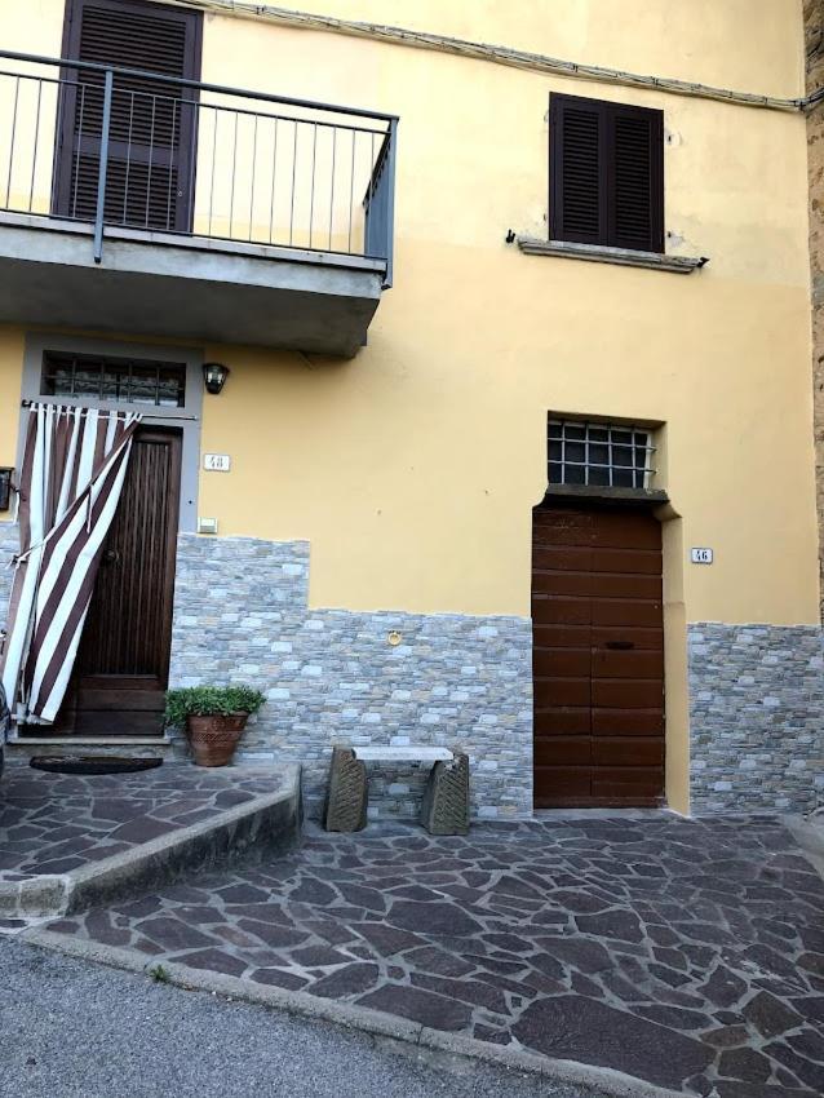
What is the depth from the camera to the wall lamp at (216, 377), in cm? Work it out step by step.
Edges: (215, 362), (215, 395)
Physical size across the view ≈ 25.7 cm
Apparent size = 395 − 362 = 33 px
Focal length ≈ 790 px
Depth = focal length × physical size ÷ apparent size = 790 × 25.7 ÷ 33 = 615.2 cm
